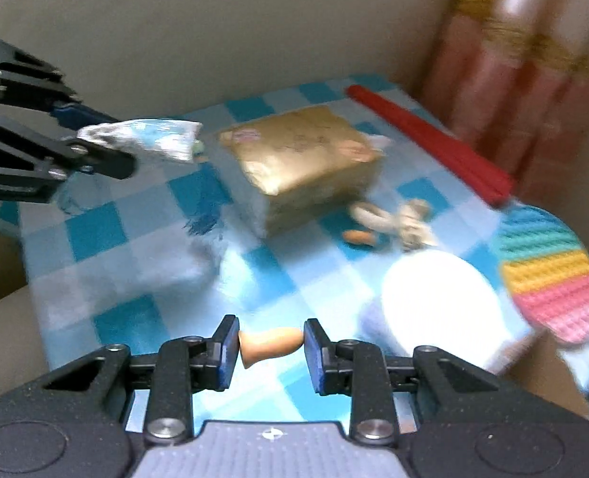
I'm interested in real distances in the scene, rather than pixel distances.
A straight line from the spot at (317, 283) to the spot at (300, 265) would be 0.9 in long.
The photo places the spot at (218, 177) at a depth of 13.7 in.
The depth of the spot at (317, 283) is 11.8 in.
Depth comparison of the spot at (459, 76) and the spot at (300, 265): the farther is the spot at (459, 76).
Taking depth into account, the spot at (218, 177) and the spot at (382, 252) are 7.0 in apart.
